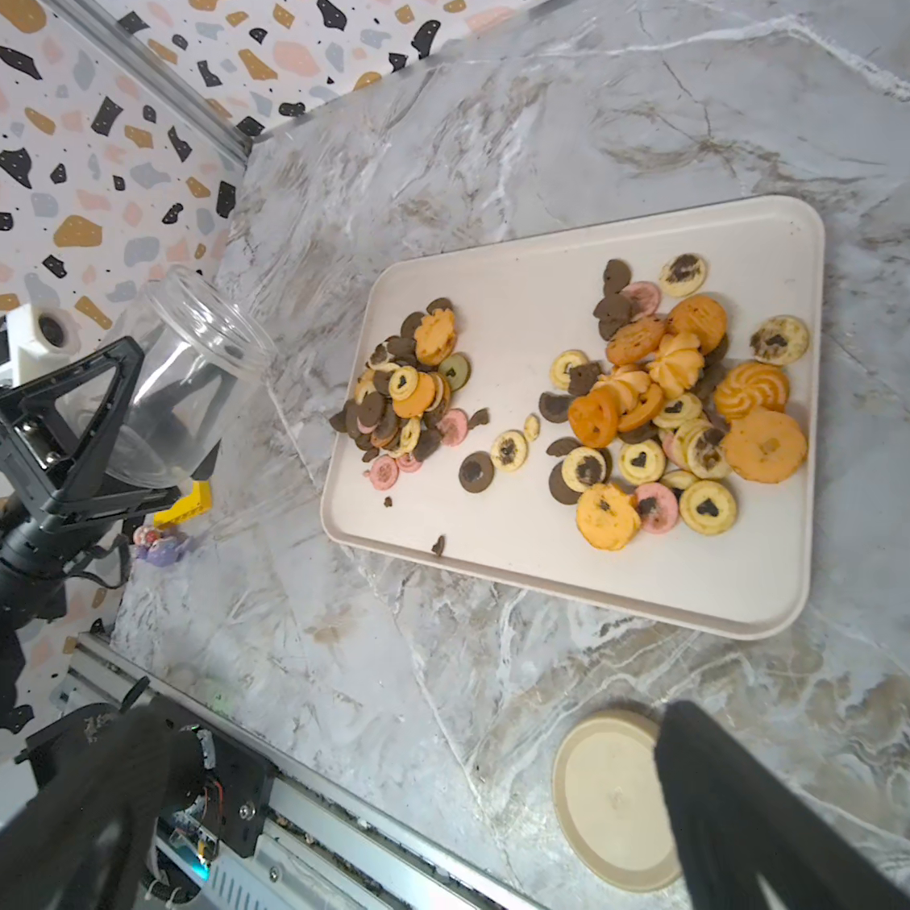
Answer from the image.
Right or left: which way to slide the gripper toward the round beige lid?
Right.
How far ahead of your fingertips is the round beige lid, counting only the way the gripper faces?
12.4 centimeters.
